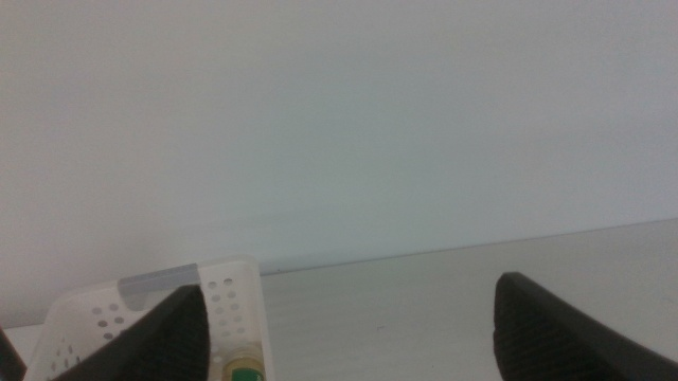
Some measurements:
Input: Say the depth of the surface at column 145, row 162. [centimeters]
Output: 53.9 centimeters
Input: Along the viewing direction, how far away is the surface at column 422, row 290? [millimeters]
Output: 601 millimeters
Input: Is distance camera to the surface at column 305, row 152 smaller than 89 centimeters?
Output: Yes
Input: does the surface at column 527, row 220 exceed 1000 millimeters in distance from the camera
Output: No
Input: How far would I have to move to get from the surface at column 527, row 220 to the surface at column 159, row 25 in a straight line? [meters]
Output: 0.501 meters
